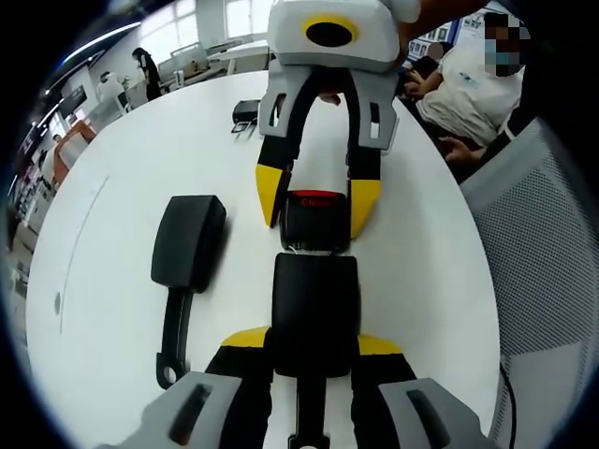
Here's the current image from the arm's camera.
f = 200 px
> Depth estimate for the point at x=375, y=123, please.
11.4 centimeters
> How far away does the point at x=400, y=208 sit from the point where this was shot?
17.6 centimeters
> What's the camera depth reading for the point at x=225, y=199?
17.0 centimeters
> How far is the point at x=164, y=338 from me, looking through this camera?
10.3 centimeters
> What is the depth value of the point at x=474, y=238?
16.6 centimeters
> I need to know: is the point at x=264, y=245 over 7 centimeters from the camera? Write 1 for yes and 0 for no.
1
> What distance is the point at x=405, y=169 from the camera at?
20.5 centimeters
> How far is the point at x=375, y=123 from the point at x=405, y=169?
11.4 centimeters
